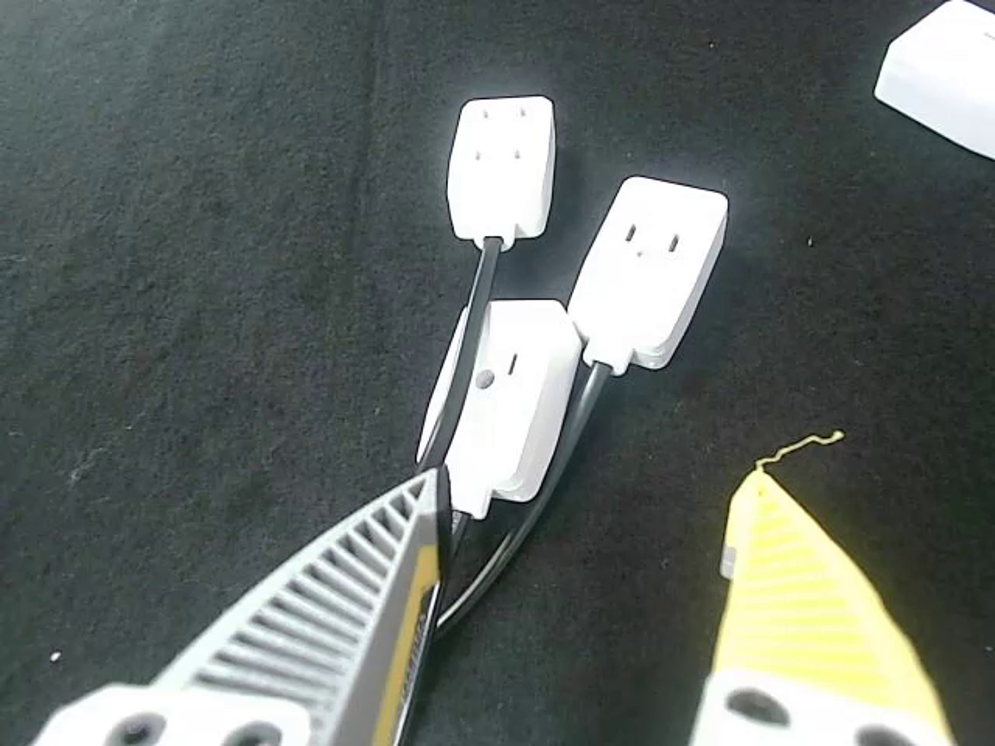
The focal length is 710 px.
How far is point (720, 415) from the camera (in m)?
0.18
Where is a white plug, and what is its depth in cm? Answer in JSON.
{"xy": [499, 190], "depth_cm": 19.9}
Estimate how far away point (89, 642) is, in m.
0.18
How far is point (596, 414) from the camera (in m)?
0.18
